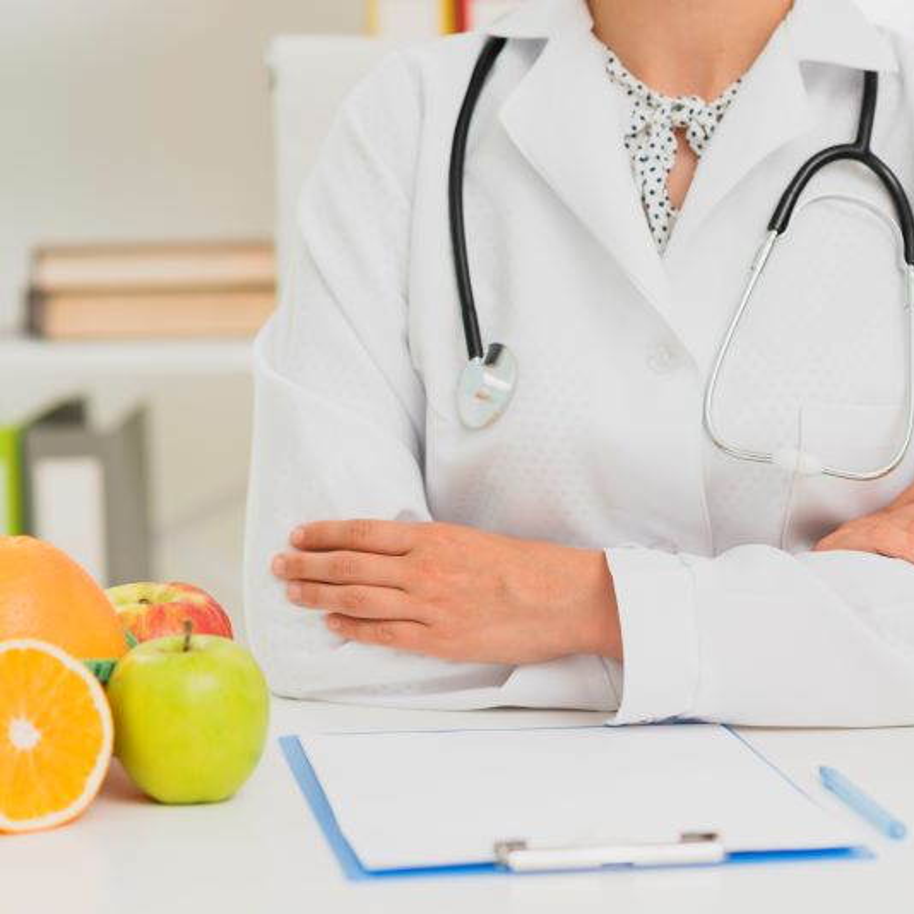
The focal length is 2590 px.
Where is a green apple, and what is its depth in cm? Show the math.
Pixel: (189, 718)
Edge pixels: (182, 635), (195, 801)
Size in the image = √((195 − 182)² + (801 − 635)²) = 167 px
Real size ≈ 7.2 cm
Distance from the camera = focal length × real size ÷ size in the image = 2590 × 7.2 ÷ 167 = 111.7 cm
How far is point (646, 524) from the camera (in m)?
1.532
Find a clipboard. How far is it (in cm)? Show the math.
Pixel: (558, 842)
Edge pixels: (302, 791), (866, 848)
Size in the image = √((866 − 302)² + (848 − 791)²) = 567 px
Real size ≈ 24.7 cm
Distance from the camera = focal length × real size ÷ size in the image = 2590 × 24.7 ÷ 567 = 112.8 cm
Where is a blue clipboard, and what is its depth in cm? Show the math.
Pixel: (492, 868)
Edge pixels: (317, 822), (872, 858)
Size in the image = √((872 − 317)² + (858 − 822)²) = 556 px
Real size ≈ 24.7 cm
Distance from the camera = focal length × real size ÷ size in the image = 2590 × 24.7 ÷ 556 = 115.1 cm
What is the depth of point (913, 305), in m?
1.503
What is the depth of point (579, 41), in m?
1.570
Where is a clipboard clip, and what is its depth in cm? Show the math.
Pixel: (610, 854)
Edge pixels: (495, 858), (726, 851)
Size in the image = √((726 − 495)² + (858 − 851)²) = 231 px
Real size ≈ 9.5 cm
Distance from the camera = focal length × real size ÷ size in the image = 2590 × 9.5 ÷ 231 = 106.5 cm
